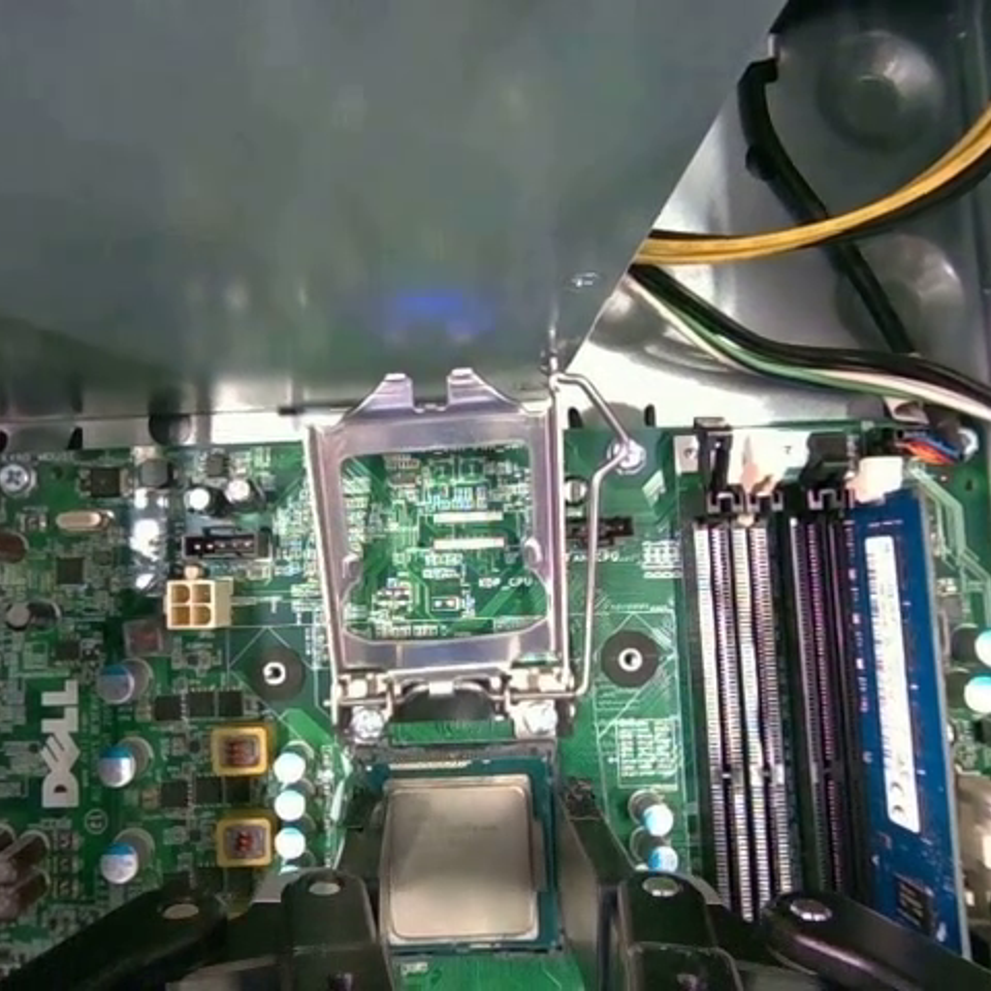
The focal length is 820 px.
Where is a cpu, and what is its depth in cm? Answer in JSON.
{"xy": [459, 855], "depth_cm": 16.3}
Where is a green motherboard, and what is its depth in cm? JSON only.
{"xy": [56, 622], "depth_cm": 17.5}
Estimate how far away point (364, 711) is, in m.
0.171
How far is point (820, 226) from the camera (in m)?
0.144
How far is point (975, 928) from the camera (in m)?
0.151
